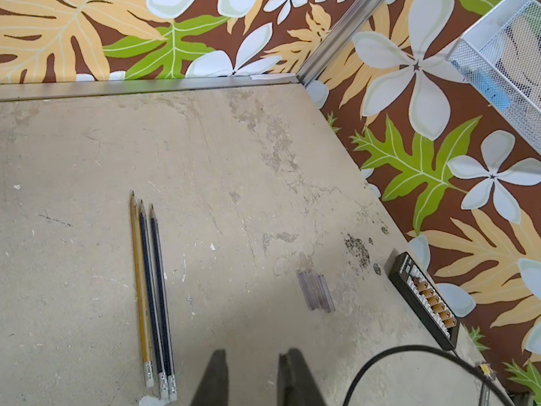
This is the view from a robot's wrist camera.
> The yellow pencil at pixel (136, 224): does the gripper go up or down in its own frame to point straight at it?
Down.
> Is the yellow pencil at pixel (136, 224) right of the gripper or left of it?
Left.
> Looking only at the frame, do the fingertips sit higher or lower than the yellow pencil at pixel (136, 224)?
Lower.
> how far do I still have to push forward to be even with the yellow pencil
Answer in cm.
Around 25.9 cm.
